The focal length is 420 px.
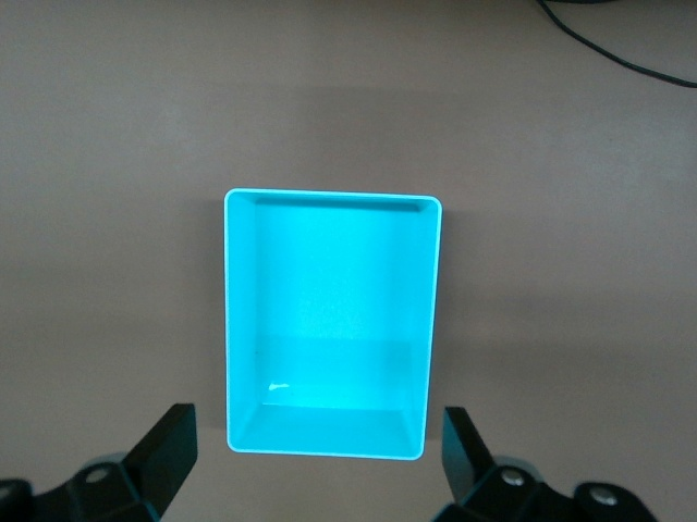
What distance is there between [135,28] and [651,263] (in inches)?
28.69

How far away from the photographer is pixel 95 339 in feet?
1.925

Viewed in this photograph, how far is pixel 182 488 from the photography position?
614mm

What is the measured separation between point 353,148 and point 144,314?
36.4 centimetres

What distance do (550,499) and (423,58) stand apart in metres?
0.522

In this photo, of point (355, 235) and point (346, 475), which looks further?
point (346, 475)

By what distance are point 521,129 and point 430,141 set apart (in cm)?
11.4

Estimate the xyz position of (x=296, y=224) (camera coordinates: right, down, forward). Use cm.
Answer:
(-7.1, -5.0, 55.1)

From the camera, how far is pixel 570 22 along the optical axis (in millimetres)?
508

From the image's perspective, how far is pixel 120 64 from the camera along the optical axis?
1.741 feet

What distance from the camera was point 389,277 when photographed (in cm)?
55.8

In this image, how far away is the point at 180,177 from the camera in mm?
550

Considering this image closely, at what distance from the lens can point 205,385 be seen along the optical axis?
0.591 m

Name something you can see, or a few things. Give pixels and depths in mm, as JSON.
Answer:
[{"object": "bin", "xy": [229, 326], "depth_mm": 469}]

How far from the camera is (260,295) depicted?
56.2cm

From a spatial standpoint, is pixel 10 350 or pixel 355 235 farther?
pixel 10 350

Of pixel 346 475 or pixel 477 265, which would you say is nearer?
pixel 477 265

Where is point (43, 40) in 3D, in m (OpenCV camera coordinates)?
(-0.390, -0.281, 0.529)
